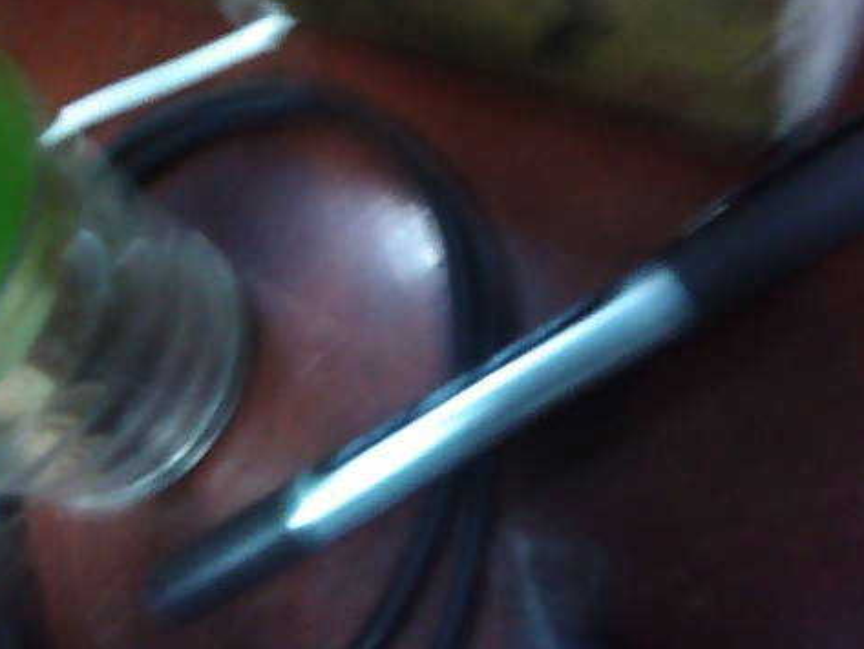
Operator: Which way should the end effector shift to line up with the grey pen seen at (839, 187), left or right?
Robot: Right
Operator: What forward distance along the approach axis separates the fingertips from the grey pen seen at (839, 187) in cm?
Robot: Around 2.9 cm
Operator: Operator here: in the gripper camera, should I jog up or down to aim at the grey pen seen at (839, 187)?
Robot: Up
